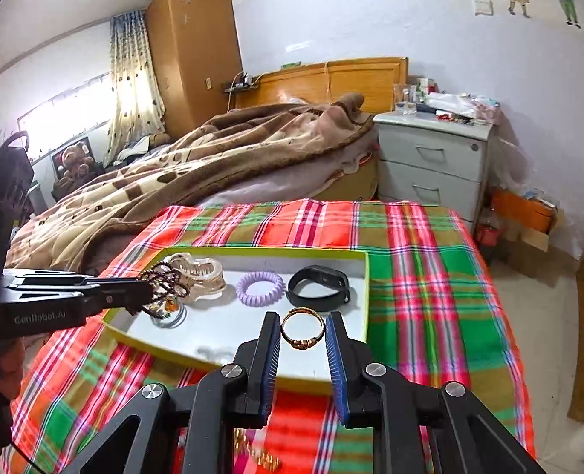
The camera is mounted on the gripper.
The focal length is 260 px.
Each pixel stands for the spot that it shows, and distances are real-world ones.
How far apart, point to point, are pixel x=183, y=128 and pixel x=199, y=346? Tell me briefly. About 223.6 centimeters, straight-line.
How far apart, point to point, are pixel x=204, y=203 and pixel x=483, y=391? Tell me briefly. About 63.5 centimeters, straight-line.
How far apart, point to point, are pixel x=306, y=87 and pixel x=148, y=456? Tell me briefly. About 170.3 centimeters, straight-line.
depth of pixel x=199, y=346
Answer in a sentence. Its depth is about 23.0 centimeters.
